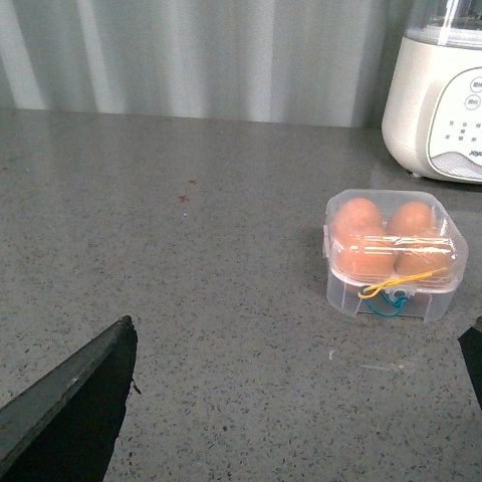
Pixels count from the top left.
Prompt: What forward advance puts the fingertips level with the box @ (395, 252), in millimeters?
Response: Approximately 172mm.

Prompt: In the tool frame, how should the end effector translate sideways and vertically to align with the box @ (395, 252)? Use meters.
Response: Right: 0.087m and down: 0.079m.

